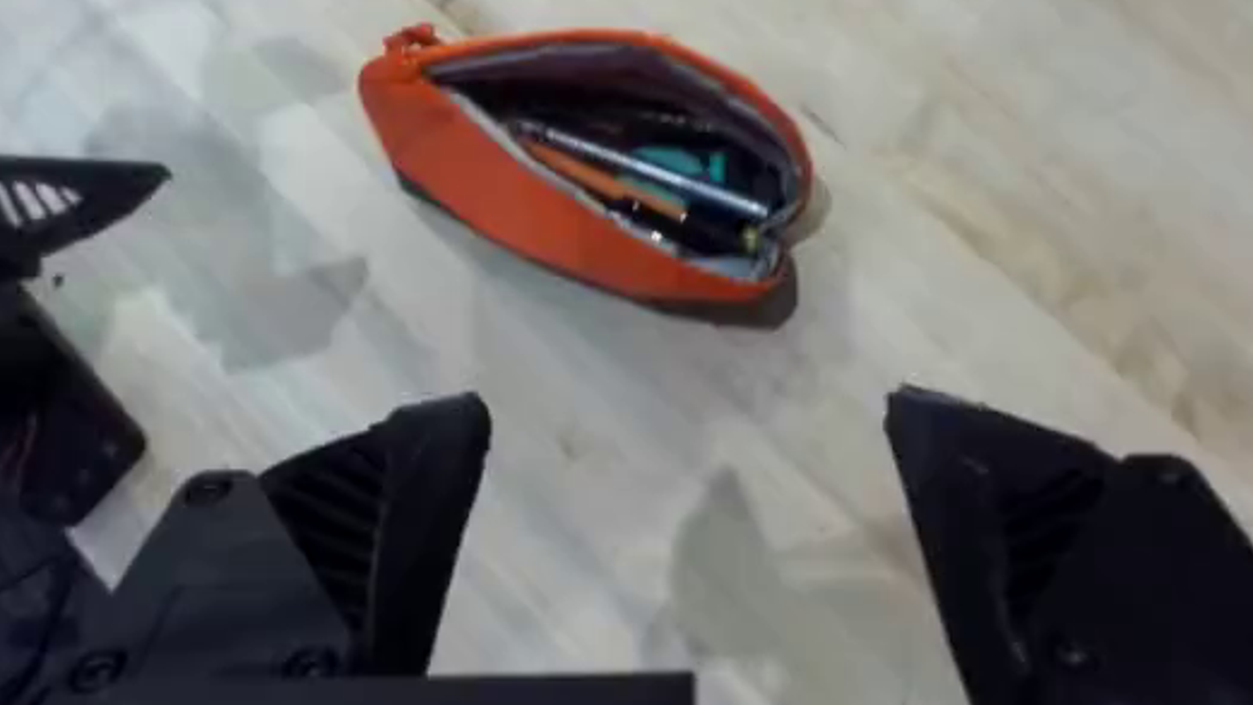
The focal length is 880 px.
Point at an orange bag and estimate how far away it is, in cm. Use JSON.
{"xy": [438, 85], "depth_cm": 39.3}
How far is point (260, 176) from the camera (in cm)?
50.7
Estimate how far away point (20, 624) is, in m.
1.43
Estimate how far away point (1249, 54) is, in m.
0.42
